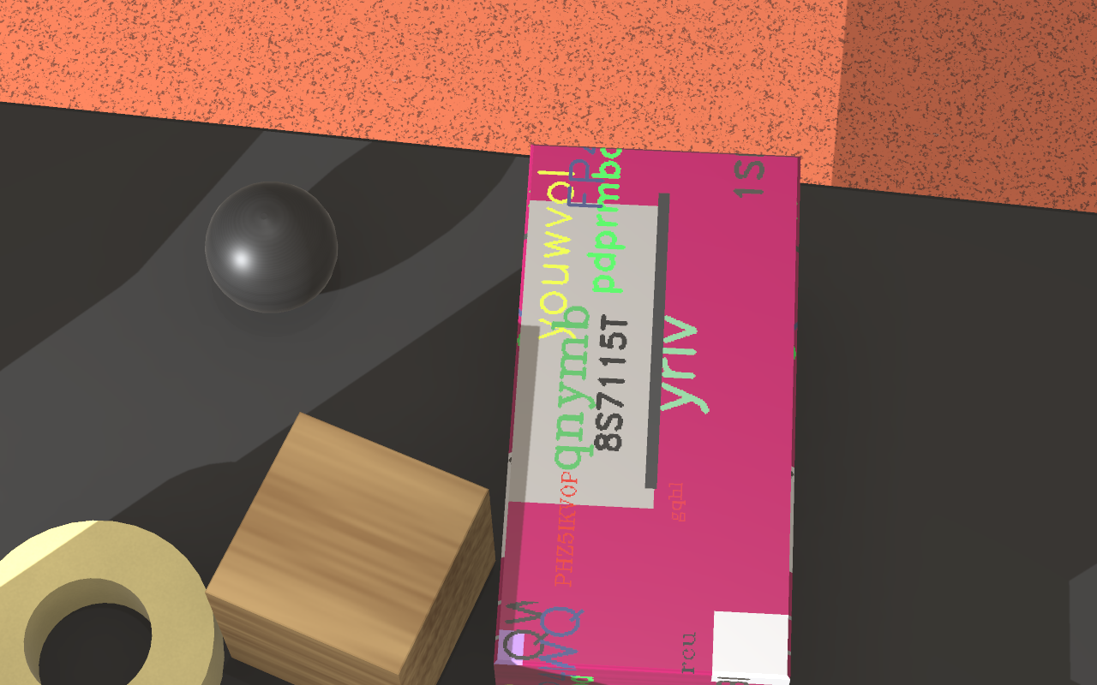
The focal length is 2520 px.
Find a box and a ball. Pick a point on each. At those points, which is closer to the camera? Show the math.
Box: at (652, 421), depth ≈ 59.1 cm
Ball: at (271, 247), depth ≈ 65.8 cm
Comparison: 59.1 < 65.8
Answer: box
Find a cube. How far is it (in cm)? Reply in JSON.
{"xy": [352, 563], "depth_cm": 60.2}
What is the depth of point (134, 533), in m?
0.640
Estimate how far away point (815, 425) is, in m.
0.671
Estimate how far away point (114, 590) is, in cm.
64.2
